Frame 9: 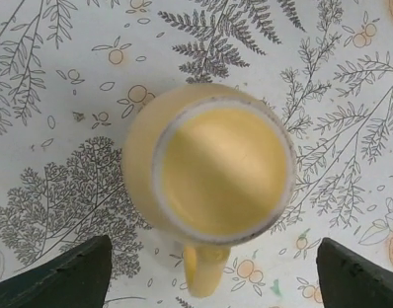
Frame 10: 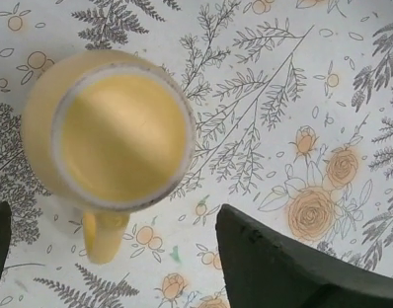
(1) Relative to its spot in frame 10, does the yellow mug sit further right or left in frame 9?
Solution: right
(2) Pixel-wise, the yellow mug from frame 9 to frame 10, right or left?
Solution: left
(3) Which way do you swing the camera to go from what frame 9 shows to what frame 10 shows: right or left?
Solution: right
